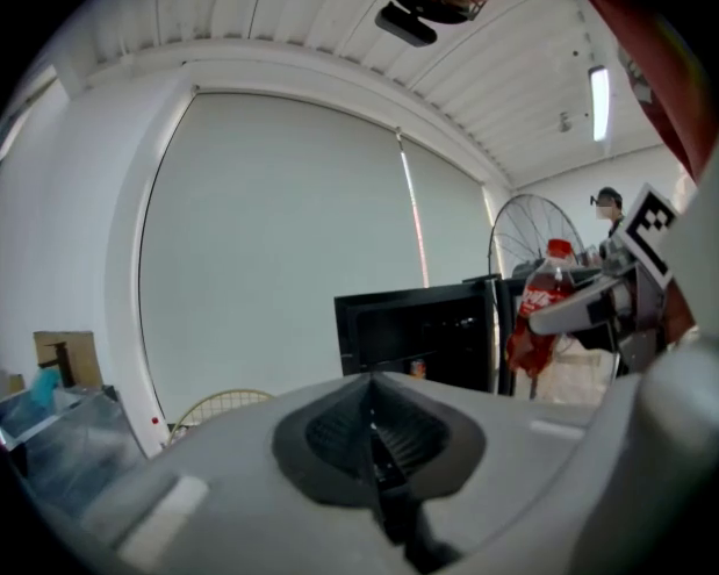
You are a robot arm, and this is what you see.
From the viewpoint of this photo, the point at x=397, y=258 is 1.21 metres away.
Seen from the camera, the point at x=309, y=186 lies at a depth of 0.95 metres.
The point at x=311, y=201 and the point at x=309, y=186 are 0.10 metres apart.
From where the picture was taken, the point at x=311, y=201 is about 0.95 metres away.
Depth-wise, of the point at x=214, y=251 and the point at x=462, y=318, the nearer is the point at x=462, y=318.
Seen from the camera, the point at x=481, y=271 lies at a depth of 1.80 metres.
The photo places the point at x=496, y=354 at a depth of 0.36 metres.
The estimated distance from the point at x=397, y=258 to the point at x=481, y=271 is 1.30 metres.
